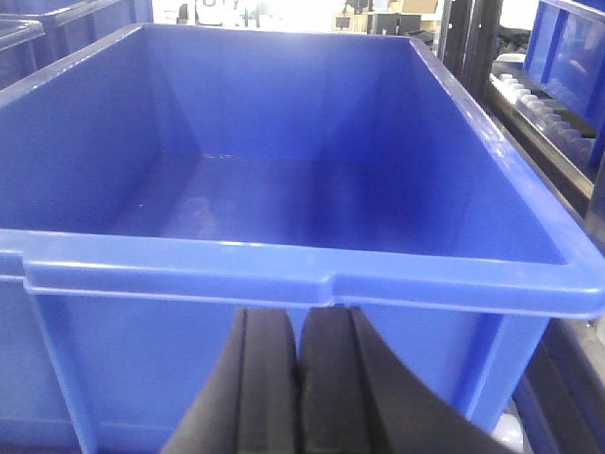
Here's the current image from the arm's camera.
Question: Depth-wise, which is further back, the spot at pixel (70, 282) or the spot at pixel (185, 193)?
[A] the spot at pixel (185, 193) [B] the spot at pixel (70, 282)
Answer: A

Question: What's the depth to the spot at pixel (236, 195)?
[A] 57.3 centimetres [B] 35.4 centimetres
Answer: A

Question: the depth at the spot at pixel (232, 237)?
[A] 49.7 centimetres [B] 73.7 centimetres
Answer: A

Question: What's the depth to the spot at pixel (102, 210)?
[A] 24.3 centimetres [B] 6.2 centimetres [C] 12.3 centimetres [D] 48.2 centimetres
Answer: D

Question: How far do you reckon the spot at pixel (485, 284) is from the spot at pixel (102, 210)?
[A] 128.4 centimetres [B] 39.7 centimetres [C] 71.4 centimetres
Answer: B

